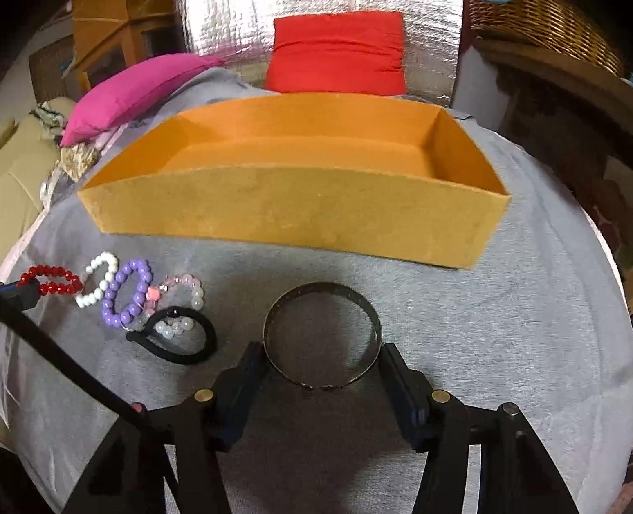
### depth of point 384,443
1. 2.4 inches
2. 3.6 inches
2.

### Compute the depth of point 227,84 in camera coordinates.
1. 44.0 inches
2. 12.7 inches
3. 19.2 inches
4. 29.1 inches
3.

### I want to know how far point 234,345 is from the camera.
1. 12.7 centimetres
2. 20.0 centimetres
1.

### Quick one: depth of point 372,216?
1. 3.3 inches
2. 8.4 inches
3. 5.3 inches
3.

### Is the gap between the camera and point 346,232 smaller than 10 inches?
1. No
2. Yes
2.

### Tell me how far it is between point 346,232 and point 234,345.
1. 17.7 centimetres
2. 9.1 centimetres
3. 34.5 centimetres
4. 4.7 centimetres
2.

